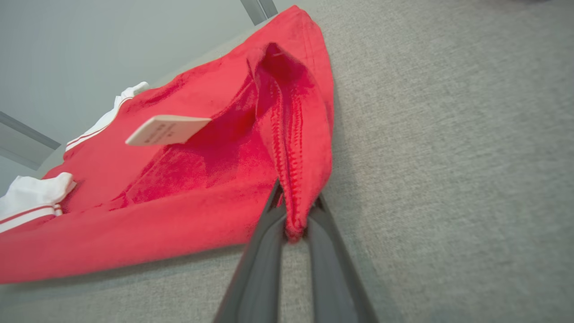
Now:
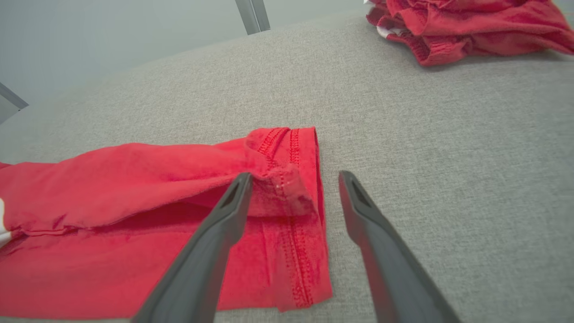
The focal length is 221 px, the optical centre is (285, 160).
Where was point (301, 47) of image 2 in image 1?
[332, 15]
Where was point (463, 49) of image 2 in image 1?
out of view
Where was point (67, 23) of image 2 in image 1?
[78, 59]
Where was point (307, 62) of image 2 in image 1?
[346, 29]
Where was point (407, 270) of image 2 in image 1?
on the gripper
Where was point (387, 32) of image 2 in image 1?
out of view
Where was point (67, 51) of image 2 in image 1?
[84, 87]
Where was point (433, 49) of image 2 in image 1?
out of view
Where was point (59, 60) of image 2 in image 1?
[79, 98]
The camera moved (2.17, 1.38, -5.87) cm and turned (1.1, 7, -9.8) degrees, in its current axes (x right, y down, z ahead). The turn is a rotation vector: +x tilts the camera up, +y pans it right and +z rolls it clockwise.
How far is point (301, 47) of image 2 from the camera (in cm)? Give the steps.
In image 1: (332, 15)
Lens distortion: small
Corrected for the turn = (332, 15) rotated by (-1.1, -7, 9.8) degrees = (327, 32)
Disparity in x = 327 - 301 = 26 px
Pixels from centre = 327 - 285 = 42 px
Depth = (focal length × move right - pixels from centre × move ahead) / disparity = (221 × 2.17 - 42 × (-5.87)) / 26 = (479.57 - (-246.54)) / 26 = 726.11 / 26 = 27.9 cm
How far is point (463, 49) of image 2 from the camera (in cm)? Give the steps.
In image 1: out of view, so can't triangulate
Estimated depth ≈ 19.4 cm
